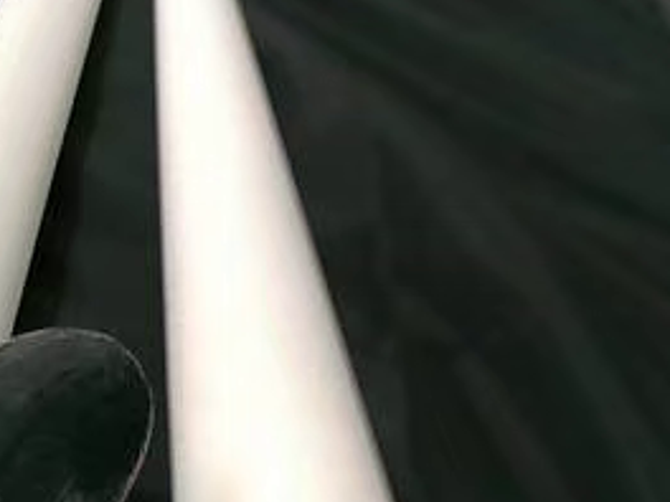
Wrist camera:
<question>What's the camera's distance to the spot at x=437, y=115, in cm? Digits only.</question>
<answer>38.0</answer>
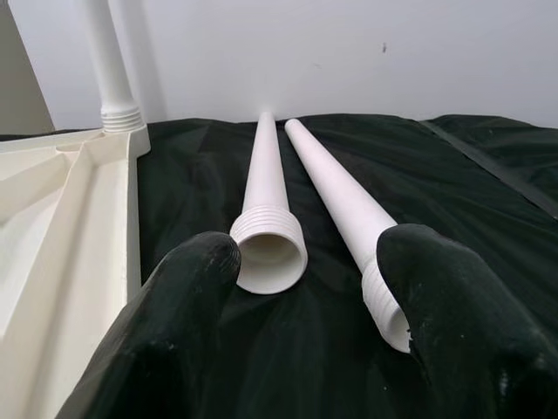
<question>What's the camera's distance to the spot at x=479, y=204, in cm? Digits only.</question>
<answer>27.4</answer>
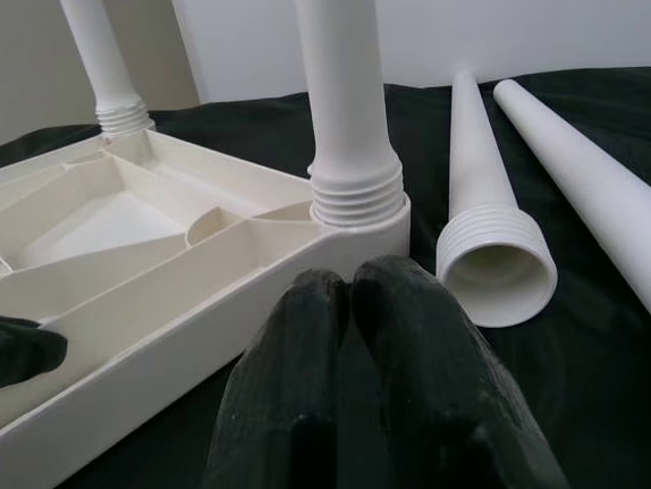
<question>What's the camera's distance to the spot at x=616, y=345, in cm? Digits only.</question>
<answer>16.8</answer>
